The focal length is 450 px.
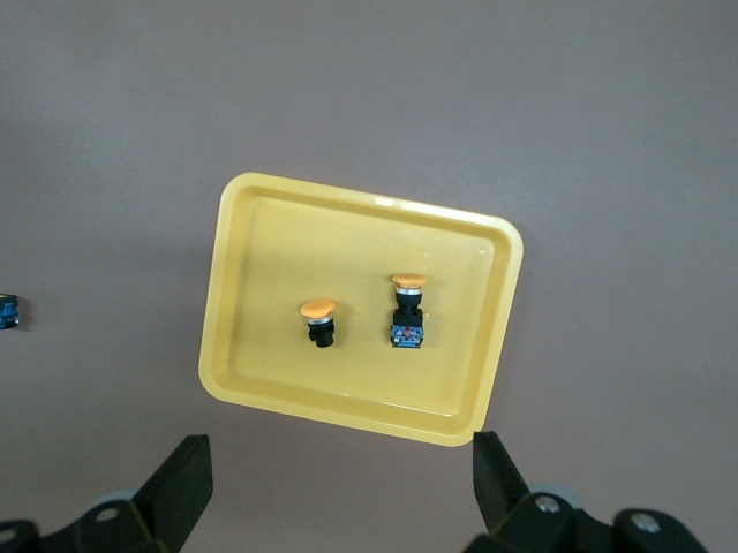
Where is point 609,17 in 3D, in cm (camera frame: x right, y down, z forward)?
(24.9, -27.3, 46.3)

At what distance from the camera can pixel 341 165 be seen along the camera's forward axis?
0.501 meters

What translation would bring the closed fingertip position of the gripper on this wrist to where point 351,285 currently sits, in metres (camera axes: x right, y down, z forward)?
(-0.013, -0.052, 0.354)

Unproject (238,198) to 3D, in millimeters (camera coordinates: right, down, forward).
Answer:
(-148, -88, 493)

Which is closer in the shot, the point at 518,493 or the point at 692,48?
the point at 518,493

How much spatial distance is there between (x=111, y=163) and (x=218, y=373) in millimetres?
277

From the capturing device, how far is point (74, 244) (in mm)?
533

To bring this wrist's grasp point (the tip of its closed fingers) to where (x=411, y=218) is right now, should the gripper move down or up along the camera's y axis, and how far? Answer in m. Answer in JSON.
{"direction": "up", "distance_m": 0.126}

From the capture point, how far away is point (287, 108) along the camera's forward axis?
49.7 cm

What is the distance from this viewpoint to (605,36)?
1.526 ft

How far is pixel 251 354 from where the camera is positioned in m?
0.536

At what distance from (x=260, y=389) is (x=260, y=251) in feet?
0.534

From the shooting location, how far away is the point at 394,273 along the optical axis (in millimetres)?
513

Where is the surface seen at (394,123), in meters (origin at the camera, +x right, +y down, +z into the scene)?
(0.026, -0.170, 0.491)

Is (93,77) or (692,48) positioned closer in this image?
(692,48)

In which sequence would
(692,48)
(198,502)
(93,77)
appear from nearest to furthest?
1. (198,502)
2. (692,48)
3. (93,77)

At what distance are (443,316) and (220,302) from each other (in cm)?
25.5

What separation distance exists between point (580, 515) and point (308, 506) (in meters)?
0.522

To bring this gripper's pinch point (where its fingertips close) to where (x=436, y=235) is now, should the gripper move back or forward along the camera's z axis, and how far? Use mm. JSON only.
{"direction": "forward", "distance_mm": 340}

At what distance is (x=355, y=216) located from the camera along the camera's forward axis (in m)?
0.508

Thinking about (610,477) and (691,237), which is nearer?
(691,237)

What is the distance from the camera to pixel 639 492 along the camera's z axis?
0.524m

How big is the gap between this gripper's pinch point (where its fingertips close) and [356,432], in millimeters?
396

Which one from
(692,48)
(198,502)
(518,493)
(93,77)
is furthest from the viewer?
(93,77)

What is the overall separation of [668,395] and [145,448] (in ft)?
2.081

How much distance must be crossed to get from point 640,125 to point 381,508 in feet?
1.750

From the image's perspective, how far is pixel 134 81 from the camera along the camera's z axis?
504 millimetres
